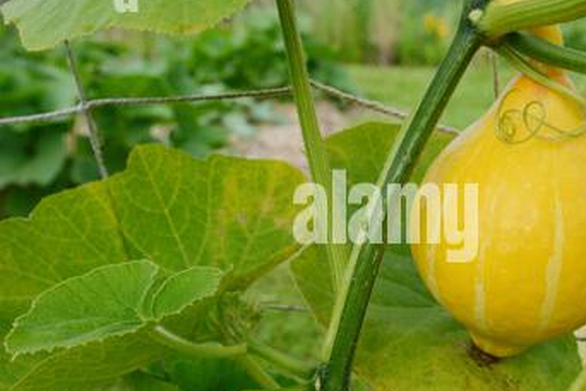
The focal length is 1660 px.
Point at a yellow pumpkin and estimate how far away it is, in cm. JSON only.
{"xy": [532, 220], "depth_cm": 84.0}
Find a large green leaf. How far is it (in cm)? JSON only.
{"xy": [434, 340], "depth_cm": 94.9}
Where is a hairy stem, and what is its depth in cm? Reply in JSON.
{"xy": [307, 119], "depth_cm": 90.1}
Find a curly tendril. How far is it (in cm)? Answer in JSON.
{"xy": [538, 112], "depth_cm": 85.5}
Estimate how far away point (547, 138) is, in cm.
84.6
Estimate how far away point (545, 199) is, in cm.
84.1
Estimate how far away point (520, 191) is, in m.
0.842
